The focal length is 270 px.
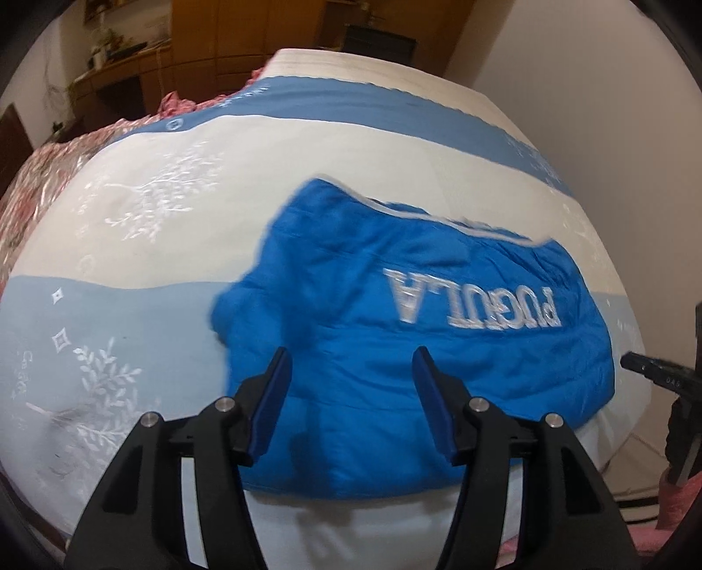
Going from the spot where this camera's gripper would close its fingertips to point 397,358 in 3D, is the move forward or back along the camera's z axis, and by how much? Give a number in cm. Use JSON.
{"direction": "forward", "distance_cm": 6.4}

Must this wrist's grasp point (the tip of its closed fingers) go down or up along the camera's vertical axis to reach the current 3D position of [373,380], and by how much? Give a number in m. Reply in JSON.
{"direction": "down", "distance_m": 0.031}

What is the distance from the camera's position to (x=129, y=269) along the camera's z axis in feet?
0.772

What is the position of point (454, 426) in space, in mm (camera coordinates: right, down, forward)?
(31, 42, 71)

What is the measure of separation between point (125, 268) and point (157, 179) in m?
0.159

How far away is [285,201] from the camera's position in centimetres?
31.8

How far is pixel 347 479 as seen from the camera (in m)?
0.142

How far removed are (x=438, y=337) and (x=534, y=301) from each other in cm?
14.8

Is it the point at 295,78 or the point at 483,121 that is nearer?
the point at 295,78

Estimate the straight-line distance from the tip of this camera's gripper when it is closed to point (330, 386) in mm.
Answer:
54

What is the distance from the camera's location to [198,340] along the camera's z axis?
0.730 feet

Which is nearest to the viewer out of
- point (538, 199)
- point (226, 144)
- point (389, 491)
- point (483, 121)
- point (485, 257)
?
point (389, 491)

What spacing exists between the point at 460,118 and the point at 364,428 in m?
0.829

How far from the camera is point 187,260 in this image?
258mm

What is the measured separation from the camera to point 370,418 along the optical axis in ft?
0.550

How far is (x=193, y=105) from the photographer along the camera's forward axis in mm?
814

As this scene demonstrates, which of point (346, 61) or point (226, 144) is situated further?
point (346, 61)

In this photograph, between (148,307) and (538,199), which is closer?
(148,307)

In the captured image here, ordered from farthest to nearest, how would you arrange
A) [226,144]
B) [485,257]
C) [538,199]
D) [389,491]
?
[538,199], [226,144], [485,257], [389,491]

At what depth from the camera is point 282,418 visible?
0.471ft

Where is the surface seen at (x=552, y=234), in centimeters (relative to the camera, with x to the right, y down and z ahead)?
(41.9, -11.3, 44.3)

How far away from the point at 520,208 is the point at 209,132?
0.603 meters

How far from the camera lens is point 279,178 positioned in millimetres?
336

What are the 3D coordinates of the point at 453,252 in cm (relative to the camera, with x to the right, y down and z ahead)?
(10.6, -3.8, 27.0)

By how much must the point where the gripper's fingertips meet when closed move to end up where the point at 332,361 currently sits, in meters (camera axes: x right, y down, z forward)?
(-0.014, 0.016, 0.055)

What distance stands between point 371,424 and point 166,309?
0.226 metres

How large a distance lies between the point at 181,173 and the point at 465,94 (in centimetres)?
115.9
